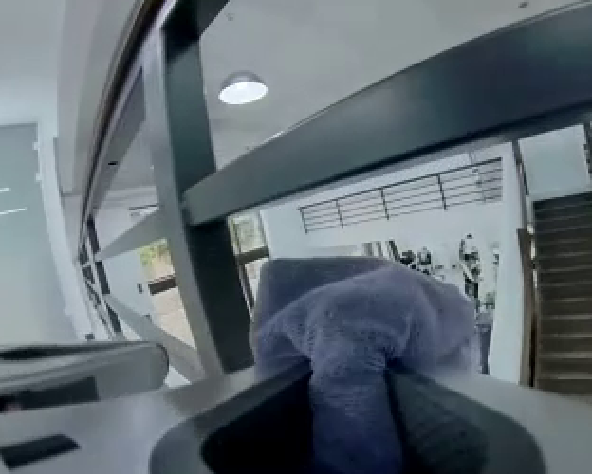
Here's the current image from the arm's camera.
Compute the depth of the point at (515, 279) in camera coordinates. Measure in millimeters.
Around 2580 mm.
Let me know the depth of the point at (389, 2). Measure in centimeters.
About 343 cm.
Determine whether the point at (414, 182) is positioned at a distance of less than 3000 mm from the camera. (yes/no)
No.
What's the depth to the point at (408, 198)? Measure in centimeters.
The depth is 647 cm.
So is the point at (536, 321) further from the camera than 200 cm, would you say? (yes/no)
Yes.
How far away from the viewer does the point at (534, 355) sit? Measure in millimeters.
The point at (534, 355) sits about 2859 mm away.
